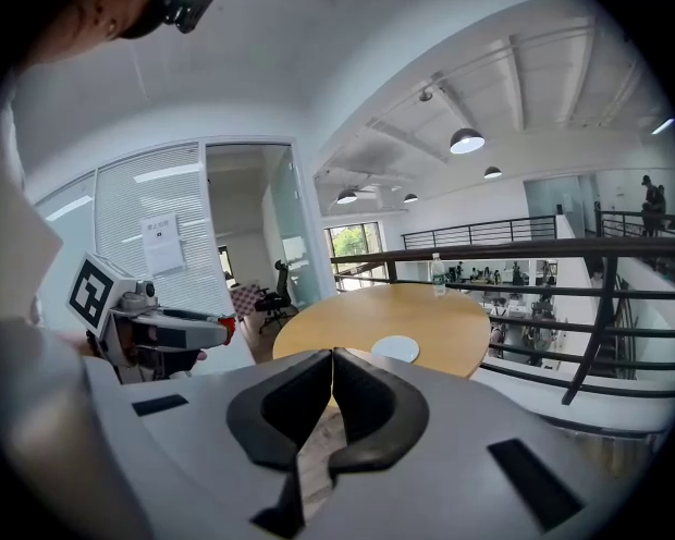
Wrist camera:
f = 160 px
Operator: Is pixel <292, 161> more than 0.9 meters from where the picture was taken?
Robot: Yes
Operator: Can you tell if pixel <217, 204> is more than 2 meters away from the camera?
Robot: Yes
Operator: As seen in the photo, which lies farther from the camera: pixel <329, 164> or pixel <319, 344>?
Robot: Pixel <329, 164>
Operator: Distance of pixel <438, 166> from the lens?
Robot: Around 5.0 meters
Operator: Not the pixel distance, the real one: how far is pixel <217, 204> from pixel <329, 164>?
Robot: Around 3.0 meters
